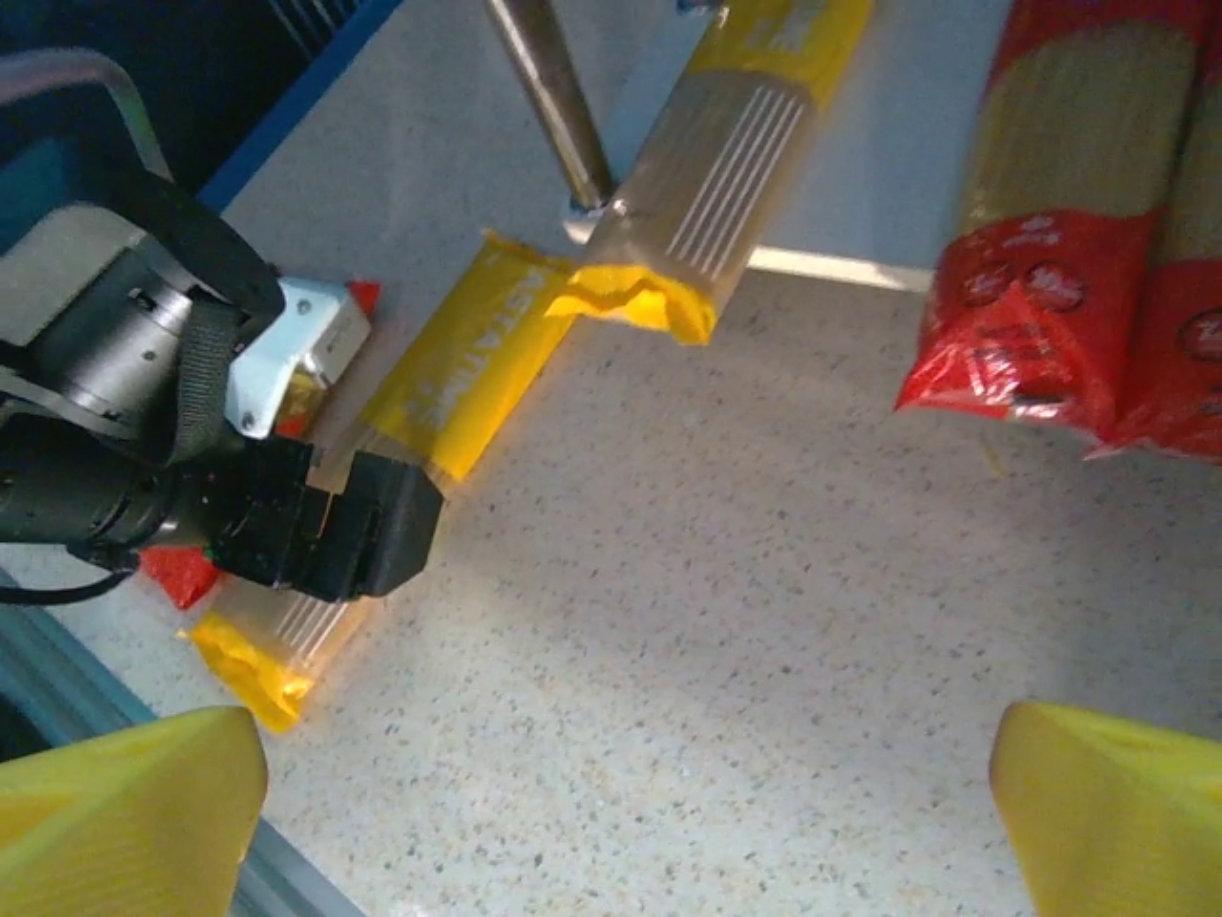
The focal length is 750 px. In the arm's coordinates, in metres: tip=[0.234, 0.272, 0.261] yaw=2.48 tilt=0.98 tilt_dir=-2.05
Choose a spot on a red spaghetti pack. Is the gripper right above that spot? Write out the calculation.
Red spaghetti pack: at (1037, 281)
Where the gripper would land: (787, 828)
Gap right in the image ≈ 0.115 m
Gap up in the image ≈ 0.167 m
Image right, in the arm's axes = (cos(yaw), sin(yaw)) = (cos(2.48), sin(2.48)) = (-0.789, 0.614)
Image up, in the arm's axes = (-sin(yaw), cos(yaw)) = (-0.614, -0.789)
Move = gap right × image right + gap up × image up = 0.115 × (-0.789, 0.614) + 0.167 × (-0.614, -0.789) = (-0.193, -0.061) m
Goal = tip + move = (0.234, 0.272) + (-0.193, -0.061) = (0.041, 0.211) m
Length of the move = √((-0.193)² + (-0.061)²) = 0.202 m
Lined up (within 0.02 m)? 0.202 ≥ 0.02, so no
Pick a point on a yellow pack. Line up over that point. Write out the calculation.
Yellow pack: at (673, 243)
Where the gripper would land: (787, 828)
Gap right in the image ≈ -0.016 m
Gap up in the image ≈ 0.230 m
Image right, in the arm's axes = (cos(yaw), sin(yaw)) = (cos(2.48), sin(2.48)) = (-0.789, 0.614)
Image up, in the arm's axes = (-sin(yaw), cos(yaw)) = (-0.614, -0.789)
Move = gap right × image right + gap up × image up = -0.016 × (-0.789, 0.614) + 0.230 × (-0.614, -0.789) = (-0.129, -0.191) m
Goal = tip + move = (0.234, 0.272) + (-0.129, -0.191) = (0.105, 0.081) m
Length of the move = √((-0.129)² + (-0.191)²) = 0.230 m
Lined up to begin with (within 0.02 m)? 0.230 ≥ 0.02, so no
